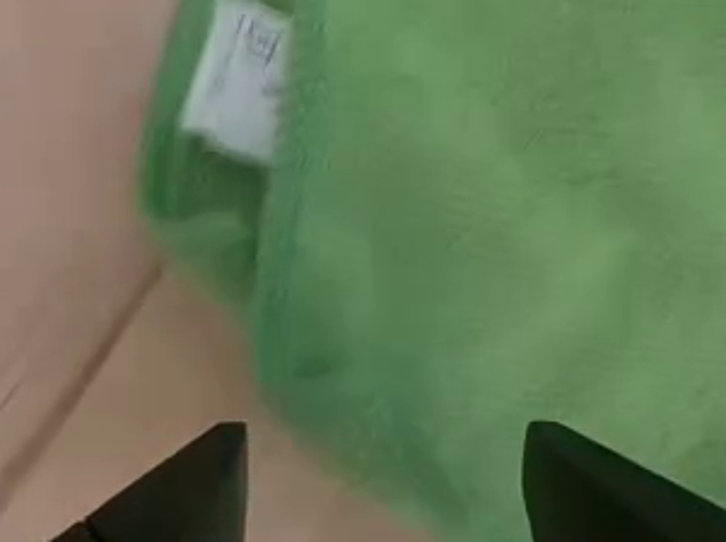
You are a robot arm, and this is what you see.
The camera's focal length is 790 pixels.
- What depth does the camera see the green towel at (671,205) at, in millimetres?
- I'd estimate 133 millimetres.
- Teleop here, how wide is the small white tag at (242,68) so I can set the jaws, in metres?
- I'd put it at 0.013 metres.
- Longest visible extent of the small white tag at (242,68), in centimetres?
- 2.2 centimetres, roughly.
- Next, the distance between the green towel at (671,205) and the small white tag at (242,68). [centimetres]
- That's roughly 7.5 centimetres.
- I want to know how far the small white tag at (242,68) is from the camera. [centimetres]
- The camera is 11.9 centimetres from the small white tag at (242,68).
